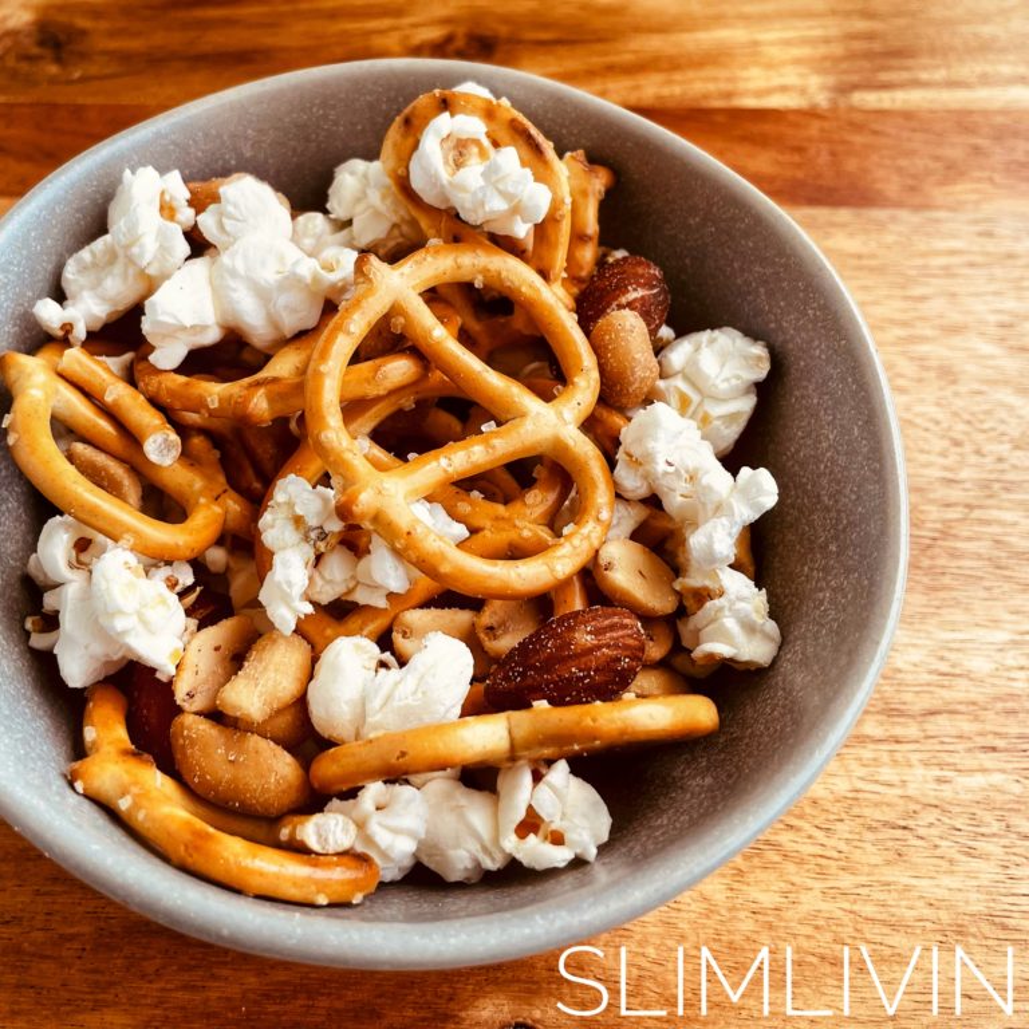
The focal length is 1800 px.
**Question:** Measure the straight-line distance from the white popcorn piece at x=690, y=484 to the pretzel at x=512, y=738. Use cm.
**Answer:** 4.3

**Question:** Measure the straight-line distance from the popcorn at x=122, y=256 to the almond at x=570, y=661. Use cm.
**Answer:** 8.1

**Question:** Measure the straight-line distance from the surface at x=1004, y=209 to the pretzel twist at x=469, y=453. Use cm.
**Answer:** 11.5

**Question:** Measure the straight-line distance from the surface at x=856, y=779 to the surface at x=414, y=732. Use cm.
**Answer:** 7.0

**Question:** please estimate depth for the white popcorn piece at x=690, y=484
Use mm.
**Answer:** 233

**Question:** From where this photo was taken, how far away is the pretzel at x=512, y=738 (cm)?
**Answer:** 21.3

